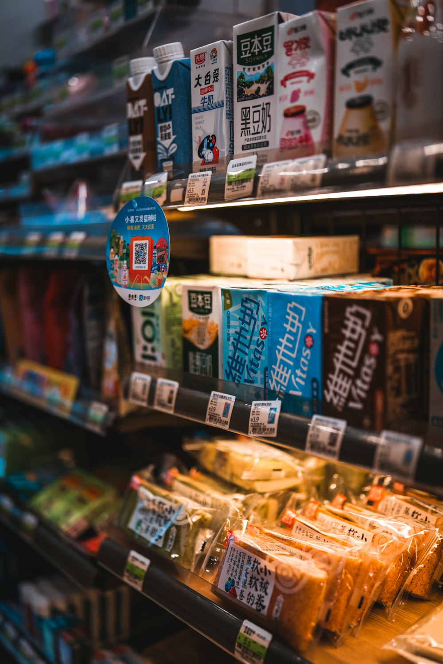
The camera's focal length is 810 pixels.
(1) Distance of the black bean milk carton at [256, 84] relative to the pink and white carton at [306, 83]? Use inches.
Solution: roughly 2.2 in
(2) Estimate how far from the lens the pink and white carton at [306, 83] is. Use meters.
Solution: It's roughly 0.721 m from the lens.
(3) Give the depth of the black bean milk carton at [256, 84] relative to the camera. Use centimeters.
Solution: Roughly 75.6 cm from the viewpoint.
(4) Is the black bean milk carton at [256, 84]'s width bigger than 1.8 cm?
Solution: Yes.
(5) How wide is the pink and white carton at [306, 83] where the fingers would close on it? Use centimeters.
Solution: Around 5.0 cm across.
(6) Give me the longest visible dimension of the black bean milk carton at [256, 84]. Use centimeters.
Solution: Approximately 13.4 cm.
